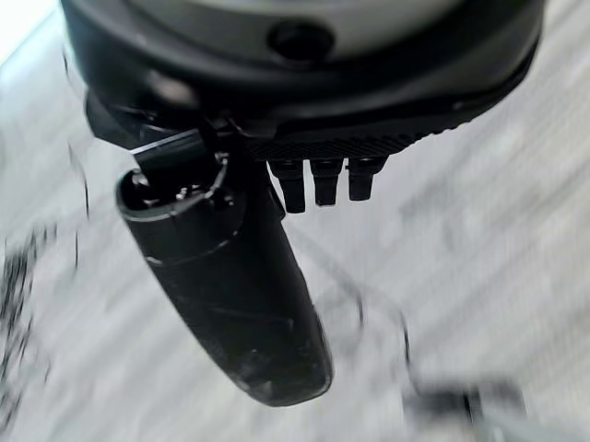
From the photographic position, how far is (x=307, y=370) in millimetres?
92

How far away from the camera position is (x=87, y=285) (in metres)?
1.025

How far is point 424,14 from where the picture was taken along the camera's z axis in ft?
0.131

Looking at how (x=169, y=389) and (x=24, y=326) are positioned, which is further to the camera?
(x=24, y=326)

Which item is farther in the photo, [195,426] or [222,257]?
[195,426]

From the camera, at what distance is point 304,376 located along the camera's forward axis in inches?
3.65

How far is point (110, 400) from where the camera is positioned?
83.4cm

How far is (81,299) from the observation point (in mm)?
1019

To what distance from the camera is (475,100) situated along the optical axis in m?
0.052

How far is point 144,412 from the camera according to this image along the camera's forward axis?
766 mm

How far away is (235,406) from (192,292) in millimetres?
719

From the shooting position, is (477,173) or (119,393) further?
(119,393)

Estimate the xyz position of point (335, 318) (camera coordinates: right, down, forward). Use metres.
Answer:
(0.093, 0.195, 0.619)

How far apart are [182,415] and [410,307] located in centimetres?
62.6

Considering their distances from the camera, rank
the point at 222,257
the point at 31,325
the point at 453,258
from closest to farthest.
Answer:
the point at 222,257 → the point at 453,258 → the point at 31,325

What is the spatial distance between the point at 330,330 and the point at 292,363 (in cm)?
56.7

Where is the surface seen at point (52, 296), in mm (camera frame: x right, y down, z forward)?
(-959, 266, 1111)

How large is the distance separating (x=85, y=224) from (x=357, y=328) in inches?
44.72

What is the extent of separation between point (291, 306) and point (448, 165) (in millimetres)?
653

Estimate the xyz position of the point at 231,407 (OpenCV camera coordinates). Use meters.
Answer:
(-0.145, 0.419, 0.661)

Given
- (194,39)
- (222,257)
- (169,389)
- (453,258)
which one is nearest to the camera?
(194,39)

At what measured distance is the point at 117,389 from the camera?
0.830 m

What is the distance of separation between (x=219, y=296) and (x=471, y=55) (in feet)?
0.226
